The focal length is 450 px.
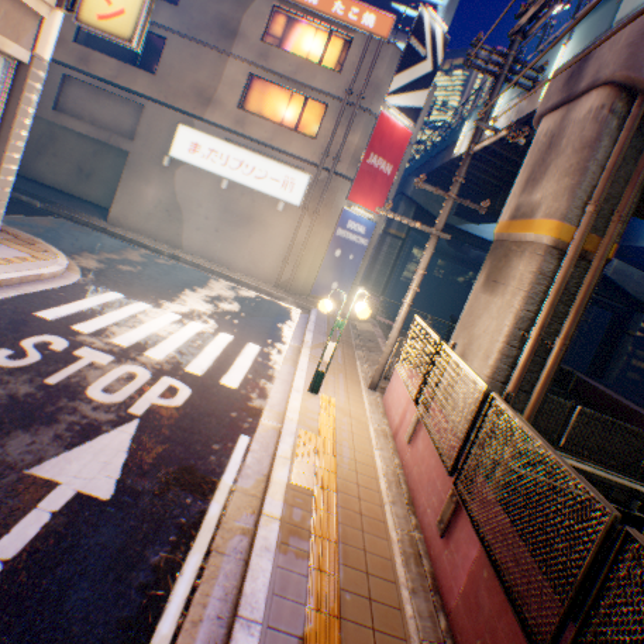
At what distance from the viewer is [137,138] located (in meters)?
19.5

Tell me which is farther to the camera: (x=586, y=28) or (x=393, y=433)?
(x=586, y=28)

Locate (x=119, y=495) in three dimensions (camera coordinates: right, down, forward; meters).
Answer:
(-2.19, 1.85, 5.13)

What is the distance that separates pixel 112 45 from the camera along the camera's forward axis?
19455 millimetres

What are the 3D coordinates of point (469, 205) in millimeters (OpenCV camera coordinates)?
(3527, -2809, 10440)

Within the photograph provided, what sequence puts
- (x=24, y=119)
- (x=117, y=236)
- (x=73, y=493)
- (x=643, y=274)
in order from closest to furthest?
(x=73, y=493)
(x=24, y=119)
(x=117, y=236)
(x=643, y=274)

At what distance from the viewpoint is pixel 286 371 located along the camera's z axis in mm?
10896

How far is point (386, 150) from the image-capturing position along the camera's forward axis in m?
20.6

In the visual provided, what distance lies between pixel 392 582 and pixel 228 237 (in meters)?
17.3

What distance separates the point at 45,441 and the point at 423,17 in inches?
843

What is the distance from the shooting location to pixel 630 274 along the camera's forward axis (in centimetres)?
3401

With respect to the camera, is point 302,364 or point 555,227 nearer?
point 555,227

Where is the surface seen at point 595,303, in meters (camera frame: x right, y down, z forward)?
(31.40, -2.26, 50.96)

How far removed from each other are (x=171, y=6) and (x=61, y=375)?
1846 centimetres

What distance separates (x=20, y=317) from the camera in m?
8.31

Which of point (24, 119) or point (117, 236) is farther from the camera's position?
point (117, 236)

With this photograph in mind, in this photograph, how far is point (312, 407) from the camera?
8843mm

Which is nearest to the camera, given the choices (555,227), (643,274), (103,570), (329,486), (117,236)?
(103,570)

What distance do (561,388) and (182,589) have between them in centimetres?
2209

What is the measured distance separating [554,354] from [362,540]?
5.71m

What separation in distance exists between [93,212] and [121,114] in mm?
4797

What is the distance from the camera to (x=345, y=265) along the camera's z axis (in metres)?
22.0

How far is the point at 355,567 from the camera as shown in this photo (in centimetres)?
513
